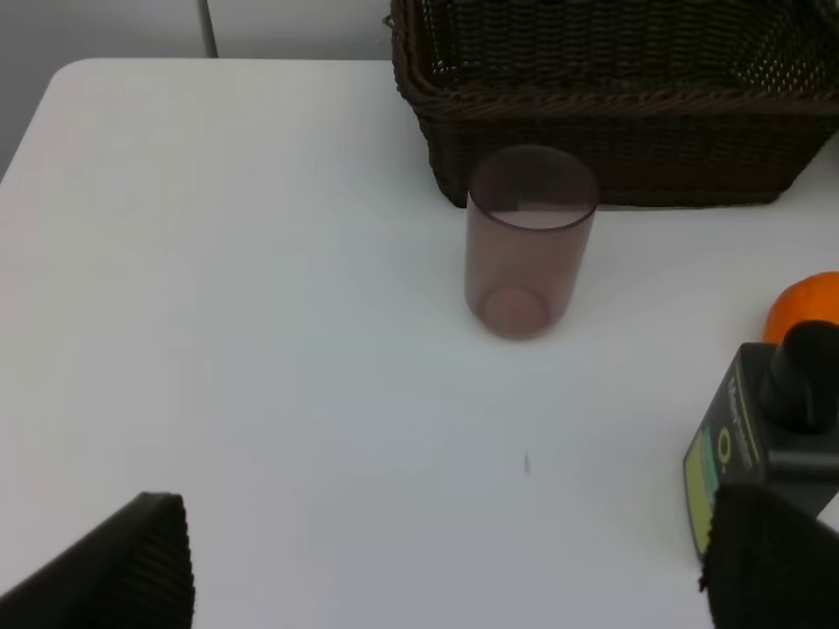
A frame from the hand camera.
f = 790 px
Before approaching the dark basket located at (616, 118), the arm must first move 11.0cm right and 0.1cm up.
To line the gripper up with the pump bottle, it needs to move 12.7cm right.
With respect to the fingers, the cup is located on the right.
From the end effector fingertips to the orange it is 36.9cm.
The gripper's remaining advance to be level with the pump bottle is 15.8cm.
